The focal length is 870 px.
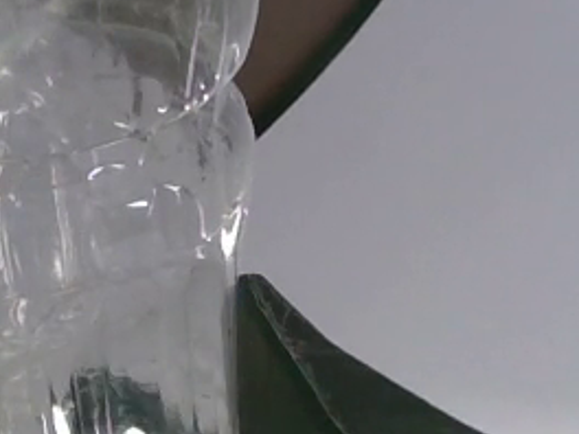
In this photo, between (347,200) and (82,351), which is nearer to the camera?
(82,351)

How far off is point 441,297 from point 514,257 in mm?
83

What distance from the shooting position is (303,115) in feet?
2.765

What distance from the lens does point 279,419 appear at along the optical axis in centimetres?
9.8

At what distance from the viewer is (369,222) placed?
86.3cm

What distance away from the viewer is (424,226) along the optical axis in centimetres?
87.7

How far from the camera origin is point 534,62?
89.6 centimetres

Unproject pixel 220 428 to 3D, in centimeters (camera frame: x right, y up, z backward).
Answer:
(-1.1, -3.4, -14.1)

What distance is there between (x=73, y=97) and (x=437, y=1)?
798 millimetres

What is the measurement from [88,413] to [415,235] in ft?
2.493

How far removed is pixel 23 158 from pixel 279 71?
41.6cm

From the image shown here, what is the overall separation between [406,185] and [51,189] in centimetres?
76.9

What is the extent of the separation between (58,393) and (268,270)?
0.714m

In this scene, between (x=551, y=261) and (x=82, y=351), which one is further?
(x=551, y=261)

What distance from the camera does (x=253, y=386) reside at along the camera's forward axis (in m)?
0.115

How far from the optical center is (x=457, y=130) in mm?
881

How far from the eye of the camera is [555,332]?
3.005 feet

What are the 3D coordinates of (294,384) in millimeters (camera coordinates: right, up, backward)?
(0, -18, -95)

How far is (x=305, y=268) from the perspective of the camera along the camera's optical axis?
850mm

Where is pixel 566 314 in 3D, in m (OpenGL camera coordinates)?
(0.268, -0.095, -0.918)
